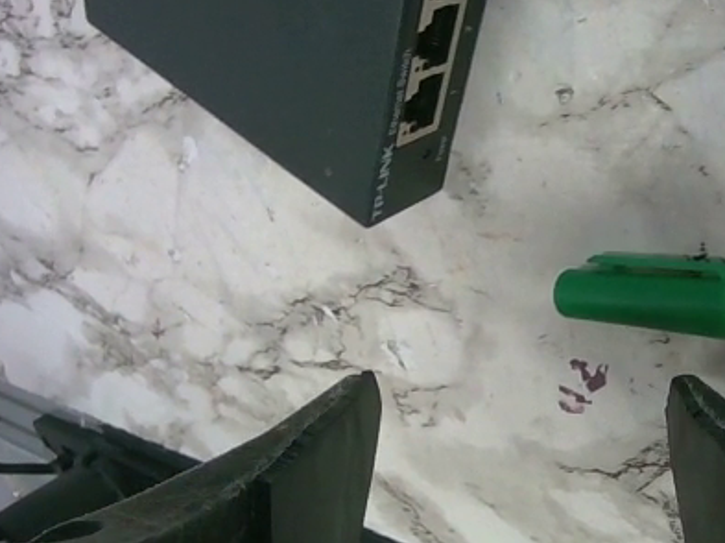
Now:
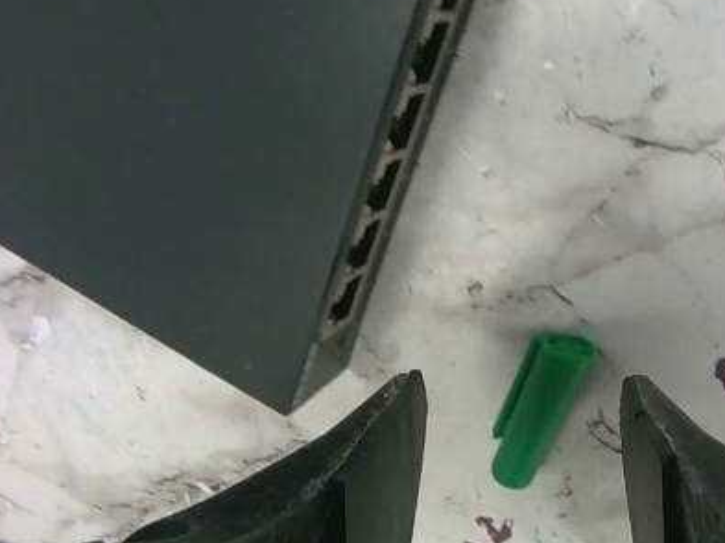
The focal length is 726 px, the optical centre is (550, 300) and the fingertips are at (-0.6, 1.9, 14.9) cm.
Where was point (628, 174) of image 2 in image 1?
out of view
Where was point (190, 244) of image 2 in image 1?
[268, 39]
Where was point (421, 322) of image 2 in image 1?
[511, 135]
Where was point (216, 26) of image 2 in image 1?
out of view
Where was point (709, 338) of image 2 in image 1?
out of view
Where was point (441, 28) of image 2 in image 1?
out of view
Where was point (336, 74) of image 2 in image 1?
out of view
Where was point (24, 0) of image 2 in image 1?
out of view
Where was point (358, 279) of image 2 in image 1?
[438, 79]
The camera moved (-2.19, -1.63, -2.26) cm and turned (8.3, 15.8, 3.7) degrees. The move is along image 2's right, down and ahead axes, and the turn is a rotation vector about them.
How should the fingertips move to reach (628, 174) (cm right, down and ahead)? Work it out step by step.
Same point in image 1: out of view, so can't triangulate
Depth ≈ 14.7 cm
Right of the camera = (x - centre x) * depth / focal length = (628 - 550) * 14.7 / 726 = 1.6 cm
Down from the camera = (y - centre y) * depth / focal length = (174 - 300) * 14.7 / 726 = -2.6 cm
Offset = (right, down, depth) - fingertips = (1.6, -2.6, 14.7) - (-0.6, 1.9, 14.9) = (2.2, -4.5, -0.2) cm
Would closing now pinch that exact spot? no
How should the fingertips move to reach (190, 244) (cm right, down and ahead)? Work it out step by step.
Same point in image 1: (268, 39)
Lens distortion: small
Corrected for the turn = (268, 39) rotated by (-8.3, -15.8, -3.7) degrees = (6, 148)
Disparity in x = 6 - 190 = -184 px
Pixels from centre = 6 - 550 = -544 px
Depth = (focal length * move right - pixels from centre * move ahead) / disparity = (726 * (-2.19) - (-544) * (-2.26)) / (-184) = (-1589.94 - 1229.44) / (-184) = -2819.38 / (-184) = 15.3 cm
Right of the camera = (x - centre x) * depth / focal length = (190 - 550) * 15.3 / 726 = -7.6 cm
Down from the camera = (y - centre y) * depth / focal length = (244 - 300) * 15.3 / 726 = -1.2 cm
Offset = (right, down, depth) - fingertips = (-7.6, -1.2, 15.3) - (-0.6, 1.9, 14.9) = (-7.0, -3.1, 0.4) cm
Would closing now pinch that exact spot? no
